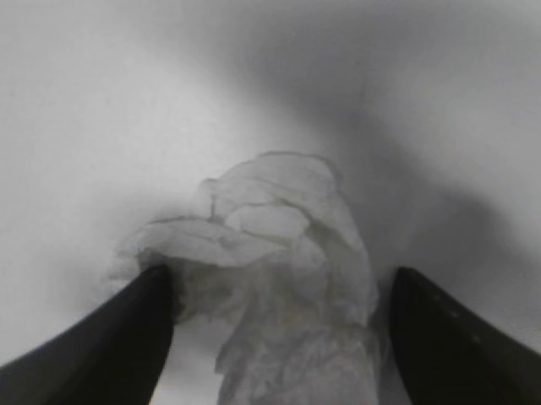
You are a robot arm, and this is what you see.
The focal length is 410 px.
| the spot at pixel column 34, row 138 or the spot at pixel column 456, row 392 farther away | The spot at pixel column 34, row 138 |
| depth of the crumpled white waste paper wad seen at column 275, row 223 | 10.5 cm |
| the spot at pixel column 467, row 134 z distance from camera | 11.0 cm |
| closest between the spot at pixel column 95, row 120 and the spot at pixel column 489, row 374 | The spot at pixel column 489, row 374 |
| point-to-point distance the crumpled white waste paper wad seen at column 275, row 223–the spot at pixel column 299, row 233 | 0.7 cm |
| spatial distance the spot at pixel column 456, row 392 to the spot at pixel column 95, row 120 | 10.4 cm |
